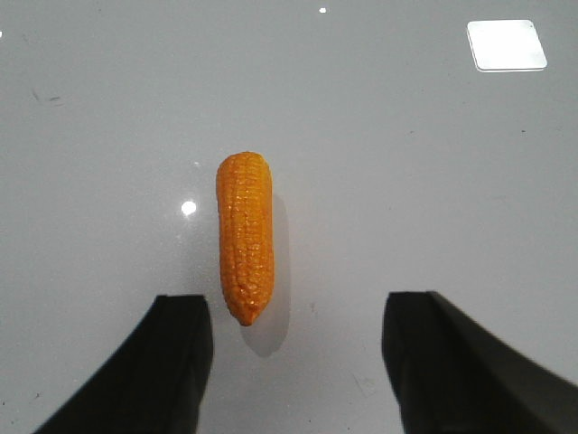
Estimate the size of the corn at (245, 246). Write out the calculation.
True size ≈ 13.2 cm
Edges: (243, 152), (248, 324)
Size in pixels = √((248 - 243)² + (324 - 152)²) = 172 px
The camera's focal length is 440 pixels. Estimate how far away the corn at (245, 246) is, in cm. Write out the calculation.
Distance from the camera = focal length × true size / size in pixels = 440 × 13.2 / 172 = 33.8 cm
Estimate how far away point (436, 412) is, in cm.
7.8
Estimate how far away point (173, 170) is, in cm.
39.7
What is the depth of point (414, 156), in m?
0.395
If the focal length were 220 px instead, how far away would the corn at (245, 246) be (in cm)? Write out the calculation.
Distance from the camera = focal length × true size / size in pixels = 220 × 13.2 / 172 = 16.9 cm
